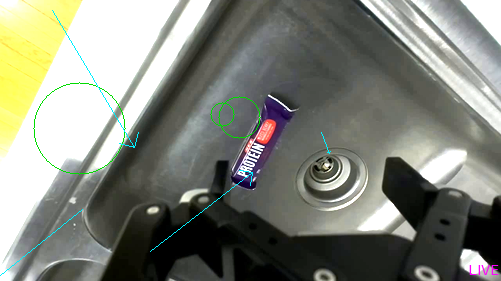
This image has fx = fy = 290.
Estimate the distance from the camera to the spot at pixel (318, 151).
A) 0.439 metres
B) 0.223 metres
A
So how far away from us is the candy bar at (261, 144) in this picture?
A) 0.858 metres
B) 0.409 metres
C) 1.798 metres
B
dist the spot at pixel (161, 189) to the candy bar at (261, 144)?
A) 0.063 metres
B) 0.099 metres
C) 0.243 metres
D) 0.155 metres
D
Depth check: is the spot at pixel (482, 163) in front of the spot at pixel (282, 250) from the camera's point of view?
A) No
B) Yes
A
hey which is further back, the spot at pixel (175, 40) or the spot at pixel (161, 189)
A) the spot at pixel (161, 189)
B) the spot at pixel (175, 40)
A
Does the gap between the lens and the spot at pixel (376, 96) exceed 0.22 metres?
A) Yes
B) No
A
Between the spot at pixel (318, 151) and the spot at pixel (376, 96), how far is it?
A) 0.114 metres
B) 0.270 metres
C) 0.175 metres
A
